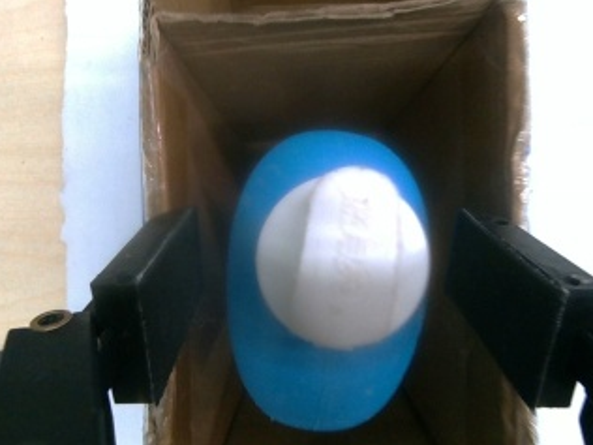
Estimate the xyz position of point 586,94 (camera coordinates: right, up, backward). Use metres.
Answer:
(0.188, 0.083, -0.267)

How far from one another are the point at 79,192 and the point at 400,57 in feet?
0.764

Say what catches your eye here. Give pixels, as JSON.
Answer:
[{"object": "blue bottle", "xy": [329, 363]}]

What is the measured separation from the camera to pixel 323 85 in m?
0.147

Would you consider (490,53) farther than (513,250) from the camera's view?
Yes

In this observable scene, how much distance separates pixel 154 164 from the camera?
0.327 ft

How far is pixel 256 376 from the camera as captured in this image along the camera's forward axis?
103 millimetres

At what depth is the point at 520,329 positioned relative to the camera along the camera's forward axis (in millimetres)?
75

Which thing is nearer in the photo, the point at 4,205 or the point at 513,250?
the point at 513,250

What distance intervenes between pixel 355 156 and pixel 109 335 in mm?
62

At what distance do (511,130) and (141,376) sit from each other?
0.339ft

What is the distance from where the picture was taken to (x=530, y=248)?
7.8 centimetres

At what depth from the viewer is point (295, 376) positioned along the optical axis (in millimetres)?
98

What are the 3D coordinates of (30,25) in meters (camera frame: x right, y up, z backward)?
(-0.191, 0.142, -0.283)

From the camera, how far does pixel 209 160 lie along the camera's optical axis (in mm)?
150

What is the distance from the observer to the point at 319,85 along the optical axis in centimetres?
14.7

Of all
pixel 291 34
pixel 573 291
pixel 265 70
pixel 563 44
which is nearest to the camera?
pixel 573 291

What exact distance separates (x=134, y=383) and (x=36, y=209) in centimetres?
25.8
